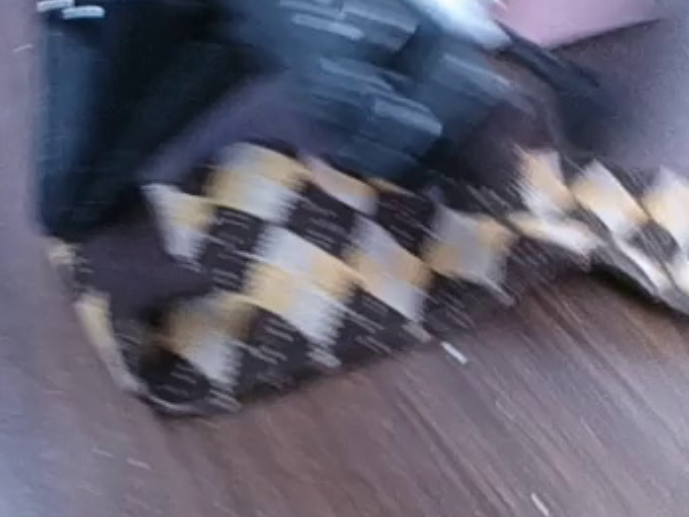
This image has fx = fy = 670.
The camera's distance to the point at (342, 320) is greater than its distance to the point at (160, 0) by 4.2 cm.
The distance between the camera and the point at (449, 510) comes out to 15.8 cm.
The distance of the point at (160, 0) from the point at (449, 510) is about 13.9 cm.
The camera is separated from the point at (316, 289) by 18.2 cm.
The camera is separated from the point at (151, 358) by 16.2 cm.
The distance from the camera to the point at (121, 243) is 17.8 cm.
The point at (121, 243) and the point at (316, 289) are 5.5 cm apart.
